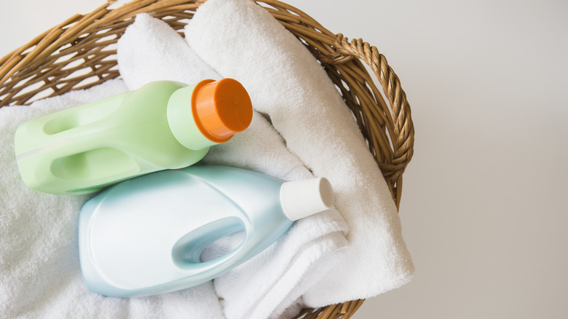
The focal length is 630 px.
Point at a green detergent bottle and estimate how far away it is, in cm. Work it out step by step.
Location: (130, 135)
Edge pixels: (19, 164), (250, 103)
Size in the image = sqrt((250 - 19)^2 + (164 - 103)^2) = 239 px
Real size: about 24.6 cm
Distance = focal length * real size / size in the image = 630 * 24.6 / 239 = 64.8 cm
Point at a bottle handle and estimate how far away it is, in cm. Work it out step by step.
Location: (202, 241)
Edge pixels: (175, 265), (245, 226)
Size in the image = sqrt((245 - 175)^2 + (265 - 226)^2) = 80 px
Real size: about 8.8 cm
Distance = focal length * real size / size in the image = 630 * 8.8 / 80 = 69.3 cm
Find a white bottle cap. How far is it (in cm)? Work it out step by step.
Location: (306, 197)
Edge pixels: (280, 203), (333, 191)
Size in the image = sqrt((333 - 280)^2 + (203 - 191)^2) = 54 px
Real size: about 5.3 cm
Distance = focal length * real size / size in the image = 630 * 5.3 / 54 = 61.8 cm
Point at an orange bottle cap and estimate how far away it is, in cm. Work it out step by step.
Location: (221, 108)
Edge pixels: (207, 80), (234, 134)
Size in the image = sqrt((234 - 207)^2 + (134 - 80)^2) = 60 px
Real size: about 5.9 cm
Distance = focal length * real size / size in the image = 630 * 5.9 / 60 = 62.0 cm
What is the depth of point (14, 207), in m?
0.73
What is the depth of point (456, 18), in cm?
103.9
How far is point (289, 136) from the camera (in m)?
0.72
